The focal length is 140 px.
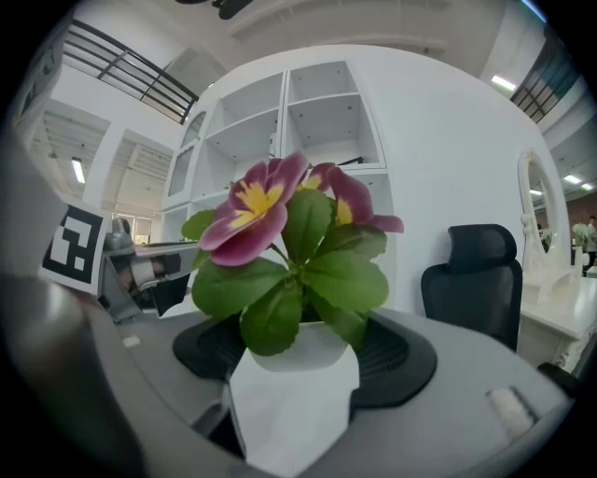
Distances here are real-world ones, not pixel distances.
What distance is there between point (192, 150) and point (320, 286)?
815mm

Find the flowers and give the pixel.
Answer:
(280, 237)

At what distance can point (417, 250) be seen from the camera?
449 millimetres

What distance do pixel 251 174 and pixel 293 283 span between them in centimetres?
6.3

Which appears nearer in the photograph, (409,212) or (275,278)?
(275,278)

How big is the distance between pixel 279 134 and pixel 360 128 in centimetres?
30.9

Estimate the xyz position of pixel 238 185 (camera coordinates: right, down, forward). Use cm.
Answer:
(-3.3, -2.8, 7.0)

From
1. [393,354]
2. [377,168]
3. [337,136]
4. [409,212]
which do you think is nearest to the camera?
[393,354]

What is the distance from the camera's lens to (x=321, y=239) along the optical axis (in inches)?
2.79

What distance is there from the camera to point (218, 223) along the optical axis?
64mm

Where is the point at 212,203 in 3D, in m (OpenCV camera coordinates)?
(-0.352, -0.139, 0.509)

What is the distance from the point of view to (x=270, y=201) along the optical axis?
0.223 feet

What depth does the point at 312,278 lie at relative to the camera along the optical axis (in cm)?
6.5

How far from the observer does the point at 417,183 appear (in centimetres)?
45.6

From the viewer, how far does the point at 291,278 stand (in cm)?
7.2

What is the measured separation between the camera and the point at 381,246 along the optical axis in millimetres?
73

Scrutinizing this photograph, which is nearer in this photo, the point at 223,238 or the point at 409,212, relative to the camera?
the point at 223,238

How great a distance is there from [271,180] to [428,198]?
66.5cm
